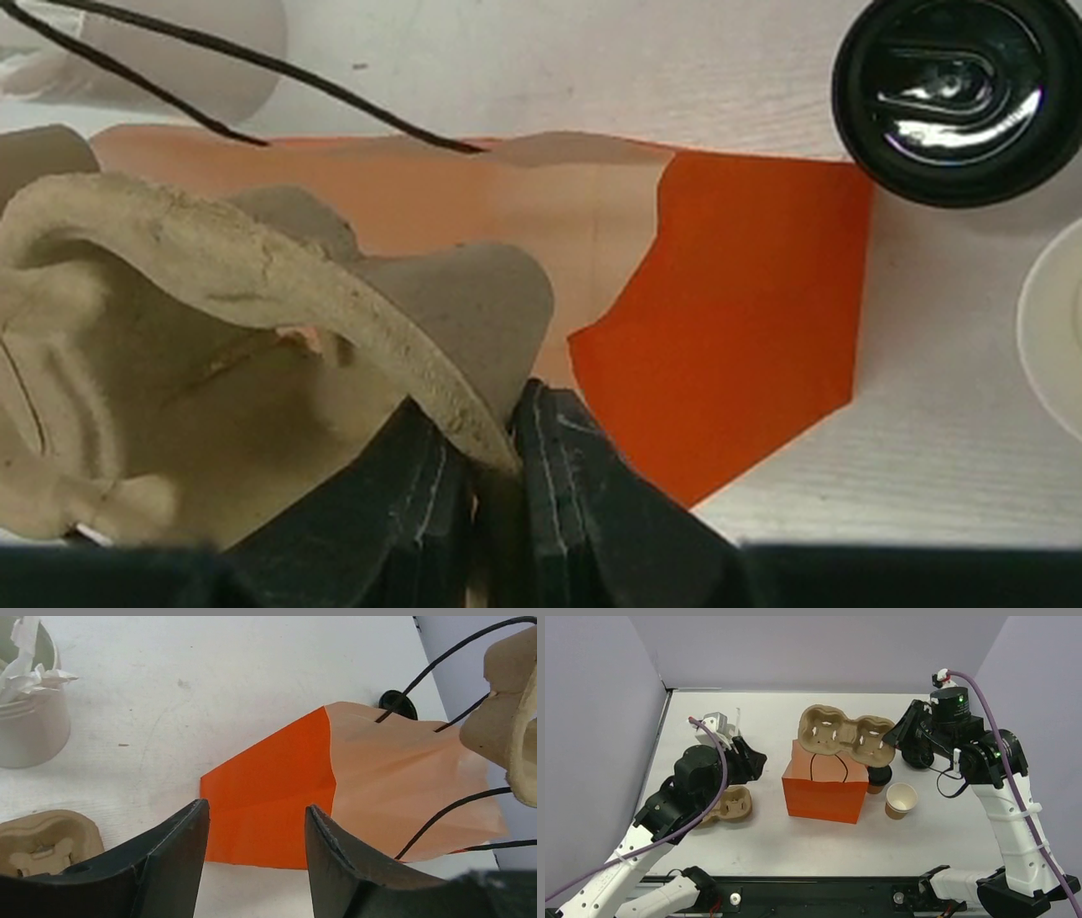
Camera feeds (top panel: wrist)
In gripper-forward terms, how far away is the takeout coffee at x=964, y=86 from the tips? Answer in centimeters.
17
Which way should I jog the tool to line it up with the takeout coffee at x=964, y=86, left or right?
right
